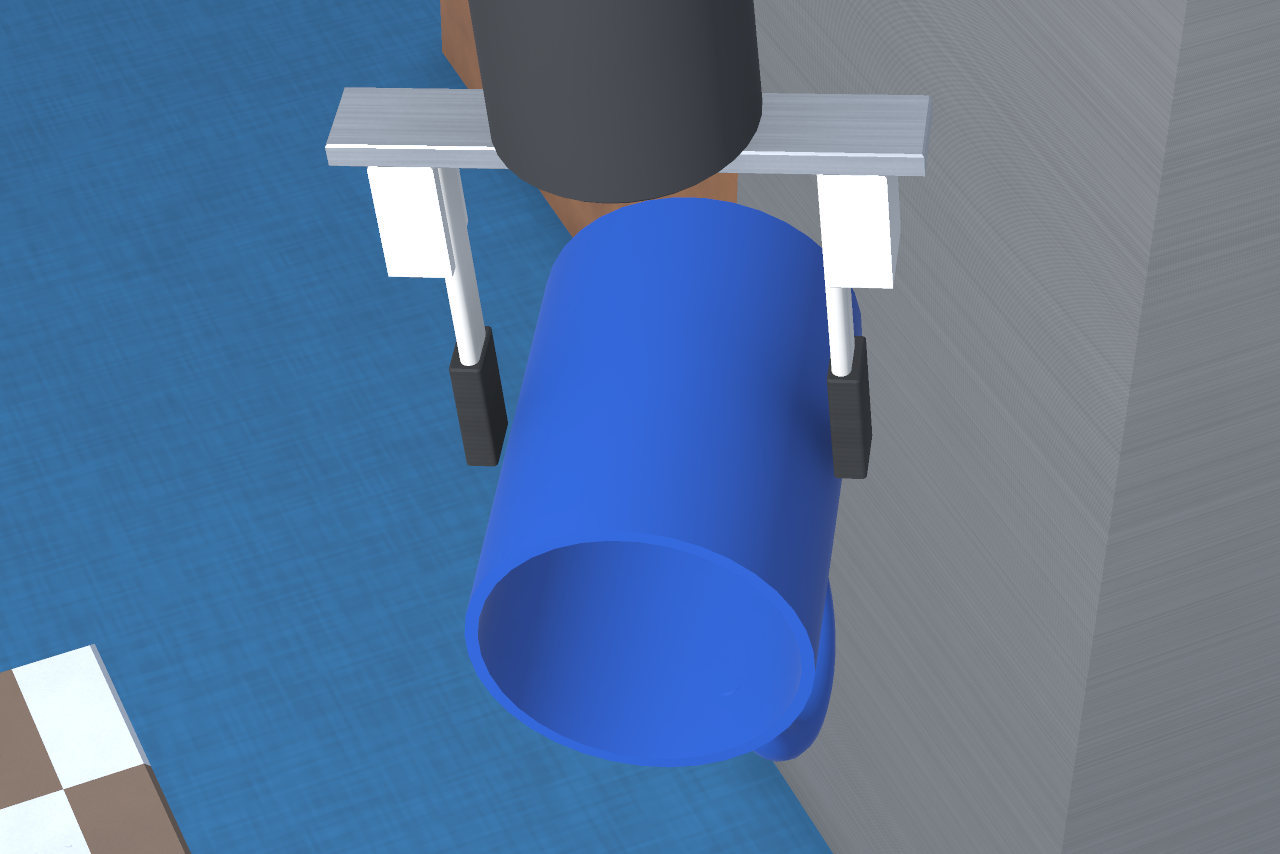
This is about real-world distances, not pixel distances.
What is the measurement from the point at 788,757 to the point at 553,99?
0.636 ft

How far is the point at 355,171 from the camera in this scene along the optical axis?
240.9cm

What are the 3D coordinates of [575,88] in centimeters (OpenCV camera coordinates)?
(-1.3, -6.7, 63.3)

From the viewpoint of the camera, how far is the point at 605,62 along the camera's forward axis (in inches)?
24.69

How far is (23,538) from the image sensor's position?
2113mm

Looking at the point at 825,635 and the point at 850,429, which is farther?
the point at 825,635

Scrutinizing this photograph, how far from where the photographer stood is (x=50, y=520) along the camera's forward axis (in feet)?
6.97

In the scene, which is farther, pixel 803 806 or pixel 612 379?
pixel 803 806

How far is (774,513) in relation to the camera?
2.300ft

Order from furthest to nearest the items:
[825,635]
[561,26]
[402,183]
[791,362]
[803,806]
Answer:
[803,806], [825,635], [791,362], [402,183], [561,26]

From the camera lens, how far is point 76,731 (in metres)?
0.96

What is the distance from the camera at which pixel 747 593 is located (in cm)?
76.4

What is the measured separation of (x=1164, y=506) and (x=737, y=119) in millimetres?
840

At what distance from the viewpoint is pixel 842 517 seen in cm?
174.8

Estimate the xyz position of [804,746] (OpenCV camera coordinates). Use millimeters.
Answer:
(39, 76, 761)

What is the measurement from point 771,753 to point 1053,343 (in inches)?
28.57

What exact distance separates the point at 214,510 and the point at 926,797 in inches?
23.73

